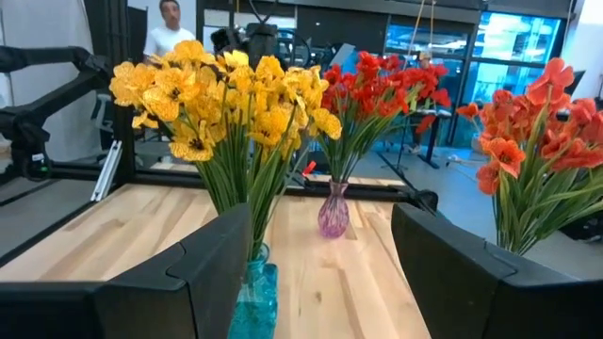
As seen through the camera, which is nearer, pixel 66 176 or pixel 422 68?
pixel 422 68

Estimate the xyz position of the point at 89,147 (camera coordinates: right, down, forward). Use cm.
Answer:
(-226.6, -20.0, 326.0)

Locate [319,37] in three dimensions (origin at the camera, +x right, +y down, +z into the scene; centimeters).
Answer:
(31.9, -204.2, 483.8)

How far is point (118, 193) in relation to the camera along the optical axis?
2.282 feet

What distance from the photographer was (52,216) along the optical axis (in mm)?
573

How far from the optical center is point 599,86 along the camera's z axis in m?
3.267

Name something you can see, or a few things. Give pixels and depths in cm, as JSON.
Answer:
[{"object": "yellow flowers", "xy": [218, 94], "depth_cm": 22.7}]

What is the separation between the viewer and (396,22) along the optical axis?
15.270 ft

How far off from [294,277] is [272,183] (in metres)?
0.238

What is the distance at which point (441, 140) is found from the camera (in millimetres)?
4786

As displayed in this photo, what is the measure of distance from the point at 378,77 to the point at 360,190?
0.403 m

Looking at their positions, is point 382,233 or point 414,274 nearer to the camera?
point 414,274

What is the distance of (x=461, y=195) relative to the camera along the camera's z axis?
128.11 inches

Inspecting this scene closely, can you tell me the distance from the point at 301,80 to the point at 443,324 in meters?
0.229

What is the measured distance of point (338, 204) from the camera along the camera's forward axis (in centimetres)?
58.0

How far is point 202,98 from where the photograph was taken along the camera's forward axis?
0.696 ft

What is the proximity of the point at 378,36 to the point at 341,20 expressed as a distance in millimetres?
625

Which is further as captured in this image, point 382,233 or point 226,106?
point 382,233
